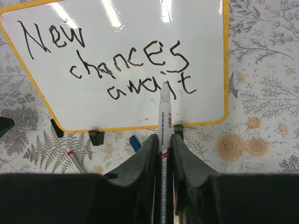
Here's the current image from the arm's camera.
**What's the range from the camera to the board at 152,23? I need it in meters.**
0.249 meters

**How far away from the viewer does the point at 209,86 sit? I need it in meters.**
0.282 meters

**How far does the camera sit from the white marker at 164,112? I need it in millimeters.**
153 millimeters

